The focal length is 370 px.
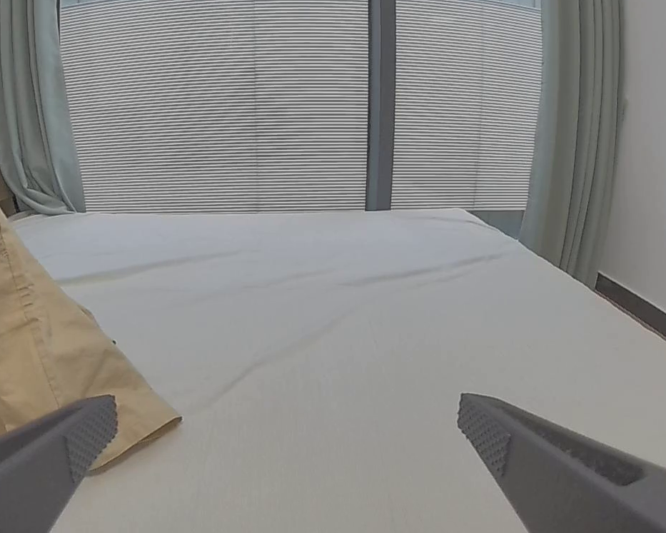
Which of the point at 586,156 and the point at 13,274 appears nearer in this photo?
the point at 13,274

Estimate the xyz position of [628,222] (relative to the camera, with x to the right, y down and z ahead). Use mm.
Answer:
(1342, -156, 1445)

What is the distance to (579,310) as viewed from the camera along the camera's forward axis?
76.2 centimetres

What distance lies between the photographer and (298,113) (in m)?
1.46

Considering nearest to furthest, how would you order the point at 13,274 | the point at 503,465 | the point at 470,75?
the point at 503,465 < the point at 13,274 < the point at 470,75

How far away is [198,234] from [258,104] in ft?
2.08

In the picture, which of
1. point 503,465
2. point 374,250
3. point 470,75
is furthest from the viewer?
point 470,75

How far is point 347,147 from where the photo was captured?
1549mm

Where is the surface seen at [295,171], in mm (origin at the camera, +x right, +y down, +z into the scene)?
(-159, -405, 1549)

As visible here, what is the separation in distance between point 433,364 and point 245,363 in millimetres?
307

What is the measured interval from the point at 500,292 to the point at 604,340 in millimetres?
258

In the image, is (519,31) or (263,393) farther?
(519,31)

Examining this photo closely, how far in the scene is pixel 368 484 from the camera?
1.318 feet

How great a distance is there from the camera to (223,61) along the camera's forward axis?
4.335ft

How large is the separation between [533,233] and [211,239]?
132.8cm

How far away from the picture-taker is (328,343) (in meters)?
0.66

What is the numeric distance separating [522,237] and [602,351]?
1.07 meters

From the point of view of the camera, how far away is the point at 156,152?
1.41 m

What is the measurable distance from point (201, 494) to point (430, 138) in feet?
4.80

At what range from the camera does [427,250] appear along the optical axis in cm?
107.9

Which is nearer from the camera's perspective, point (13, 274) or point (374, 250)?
point (13, 274)

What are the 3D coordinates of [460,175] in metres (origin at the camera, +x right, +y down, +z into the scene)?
(0.560, -0.380, 1.550)

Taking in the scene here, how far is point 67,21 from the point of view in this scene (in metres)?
1.11
